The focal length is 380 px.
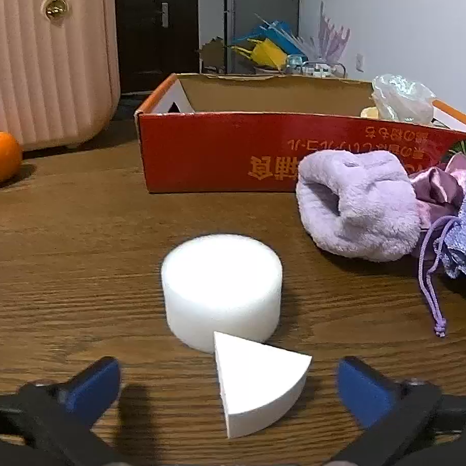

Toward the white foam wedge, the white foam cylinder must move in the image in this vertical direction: down.
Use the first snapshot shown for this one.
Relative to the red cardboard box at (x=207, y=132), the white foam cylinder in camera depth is closer.
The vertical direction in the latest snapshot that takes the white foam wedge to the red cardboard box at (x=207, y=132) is up.
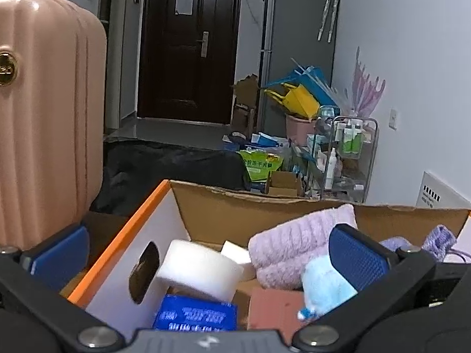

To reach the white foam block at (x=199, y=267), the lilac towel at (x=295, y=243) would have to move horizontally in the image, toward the left.
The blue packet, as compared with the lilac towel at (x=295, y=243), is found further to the left in the image.
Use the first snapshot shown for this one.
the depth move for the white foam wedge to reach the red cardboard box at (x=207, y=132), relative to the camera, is farther
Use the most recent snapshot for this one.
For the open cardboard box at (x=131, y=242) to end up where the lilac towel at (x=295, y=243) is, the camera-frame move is 0.119 meters right, 0.008 meters down and 0.022 meters forward.
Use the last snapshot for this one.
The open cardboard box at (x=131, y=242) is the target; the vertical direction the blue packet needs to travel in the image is up.
